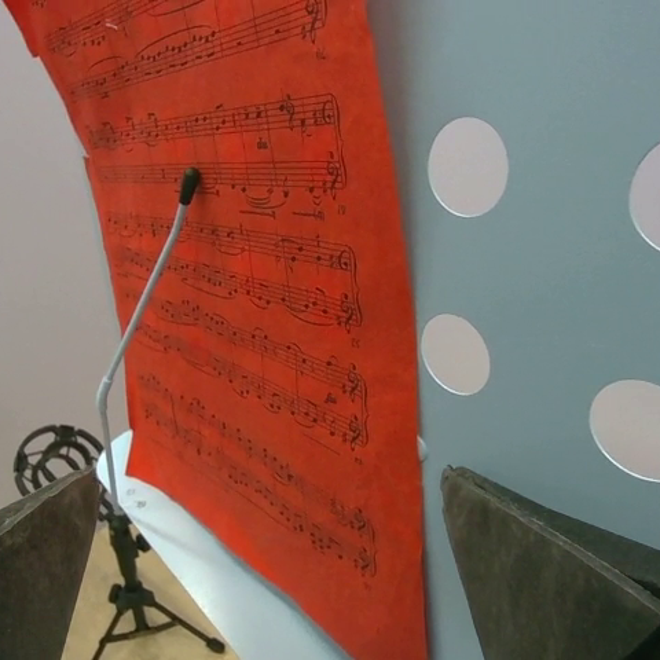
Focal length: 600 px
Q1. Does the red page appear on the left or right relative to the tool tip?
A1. left

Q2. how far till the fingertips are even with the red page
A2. 101 millimetres

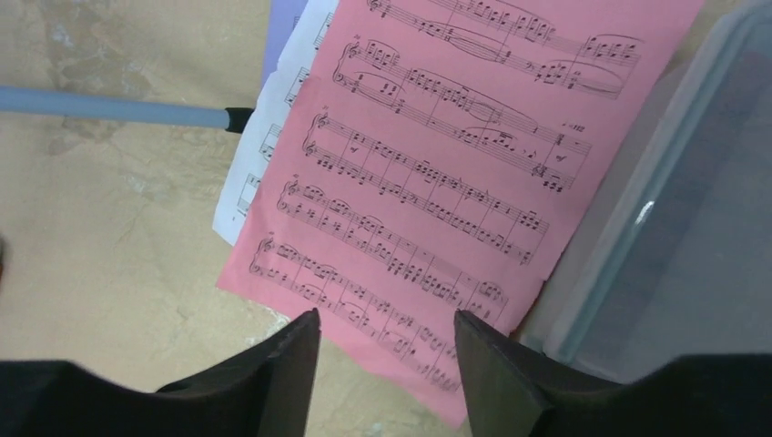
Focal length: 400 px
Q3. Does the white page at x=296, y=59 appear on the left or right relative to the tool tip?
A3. left

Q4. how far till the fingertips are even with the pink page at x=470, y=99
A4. 172 millimetres

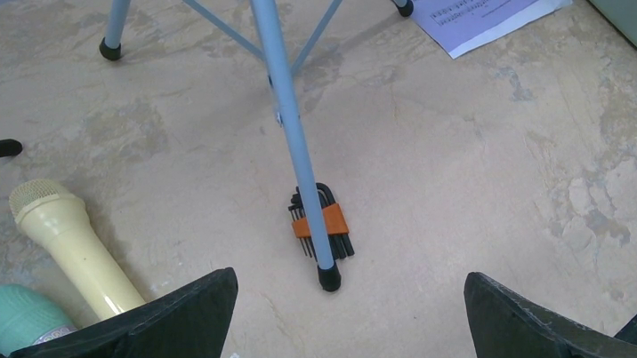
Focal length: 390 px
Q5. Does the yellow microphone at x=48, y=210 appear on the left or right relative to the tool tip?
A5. left

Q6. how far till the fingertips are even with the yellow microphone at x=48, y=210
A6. 134 millimetres

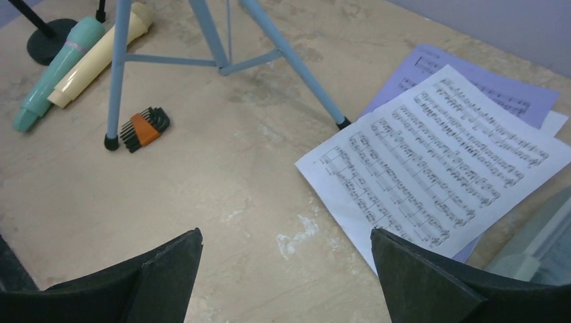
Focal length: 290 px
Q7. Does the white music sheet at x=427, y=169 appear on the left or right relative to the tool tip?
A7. right

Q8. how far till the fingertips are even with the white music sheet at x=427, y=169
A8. 199 millimetres

